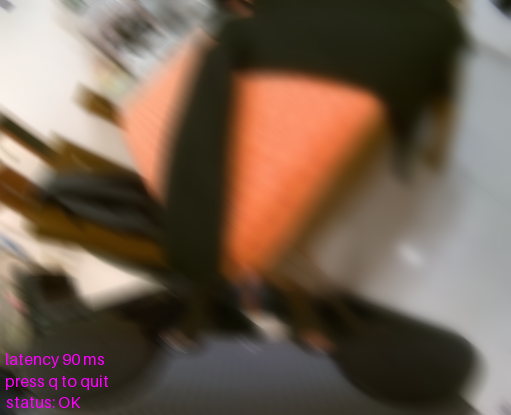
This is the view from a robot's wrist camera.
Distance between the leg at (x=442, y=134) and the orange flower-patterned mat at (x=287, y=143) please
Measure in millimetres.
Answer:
830 millimetres
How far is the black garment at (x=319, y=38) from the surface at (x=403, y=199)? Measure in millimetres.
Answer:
815 millimetres
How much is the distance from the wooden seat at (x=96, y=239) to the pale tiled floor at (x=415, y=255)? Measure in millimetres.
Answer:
1001 millimetres
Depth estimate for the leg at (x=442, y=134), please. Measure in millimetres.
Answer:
628 millimetres
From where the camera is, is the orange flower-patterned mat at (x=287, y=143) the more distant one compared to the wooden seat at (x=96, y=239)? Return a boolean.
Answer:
false
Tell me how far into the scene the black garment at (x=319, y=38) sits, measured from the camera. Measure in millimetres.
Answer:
254 millimetres
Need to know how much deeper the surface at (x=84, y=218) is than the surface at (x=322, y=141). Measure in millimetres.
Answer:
243 millimetres
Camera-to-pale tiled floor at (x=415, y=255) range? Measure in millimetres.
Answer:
734 millimetres
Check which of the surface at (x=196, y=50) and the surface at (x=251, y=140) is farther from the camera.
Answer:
the surface at (x=196, y=50)
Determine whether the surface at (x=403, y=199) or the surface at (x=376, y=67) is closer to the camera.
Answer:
the surface at (x=376, y=67)
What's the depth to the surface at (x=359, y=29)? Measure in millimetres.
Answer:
224 millimetres
